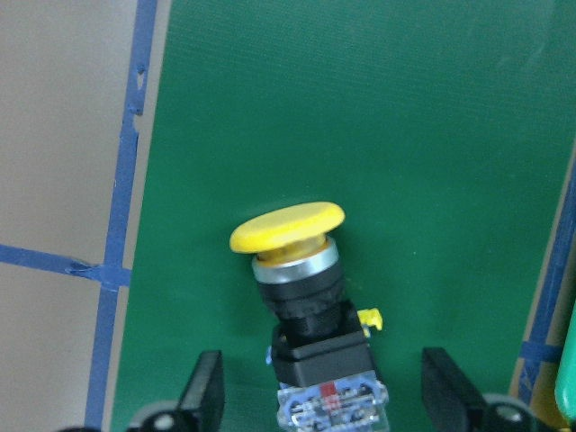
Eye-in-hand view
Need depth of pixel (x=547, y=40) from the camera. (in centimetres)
About 14.6 cm.
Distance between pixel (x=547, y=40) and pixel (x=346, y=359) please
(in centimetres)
About 13.0 cm.
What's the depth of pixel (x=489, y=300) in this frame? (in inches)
About 6.2 in.
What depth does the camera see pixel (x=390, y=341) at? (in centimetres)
About 15.9 cm.
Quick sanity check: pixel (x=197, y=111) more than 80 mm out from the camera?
Yes.
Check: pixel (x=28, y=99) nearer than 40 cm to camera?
Yes.
